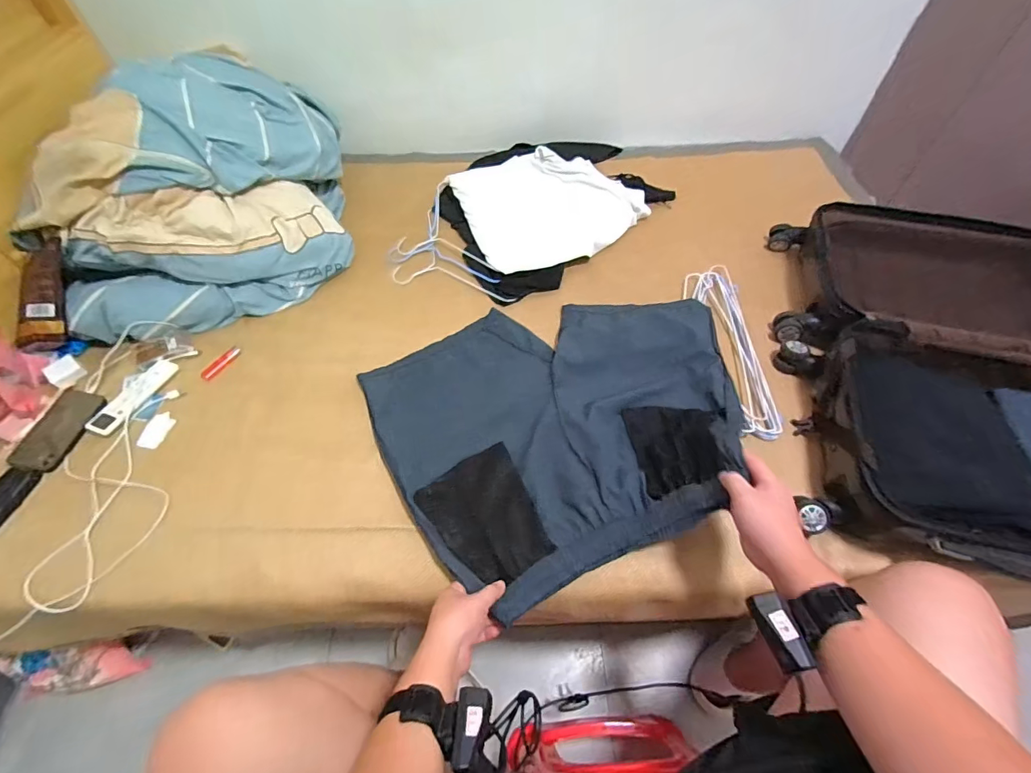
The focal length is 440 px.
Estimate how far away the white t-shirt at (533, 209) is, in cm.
106.1
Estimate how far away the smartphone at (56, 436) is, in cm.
74.5
